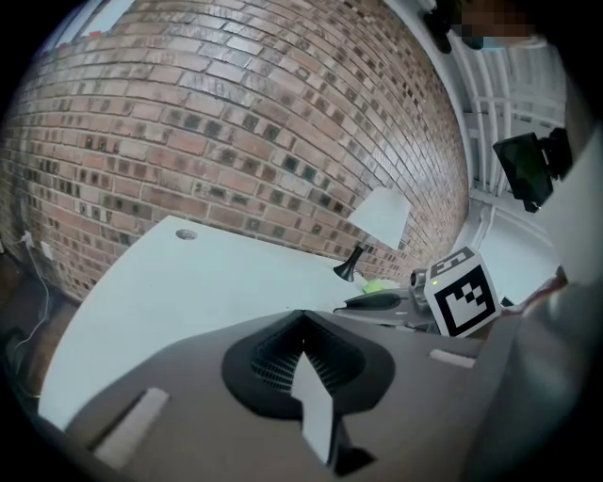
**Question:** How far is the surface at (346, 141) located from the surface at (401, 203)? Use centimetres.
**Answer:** ~30.2 cm.

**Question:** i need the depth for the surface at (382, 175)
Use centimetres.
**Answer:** ~58.6 cm.

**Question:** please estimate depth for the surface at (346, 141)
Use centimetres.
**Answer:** ~45.8 cm.

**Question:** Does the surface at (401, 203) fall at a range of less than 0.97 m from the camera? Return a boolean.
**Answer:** True

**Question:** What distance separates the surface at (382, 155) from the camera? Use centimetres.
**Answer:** ~54.0 cm.

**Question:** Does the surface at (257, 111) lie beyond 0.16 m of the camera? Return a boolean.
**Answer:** True

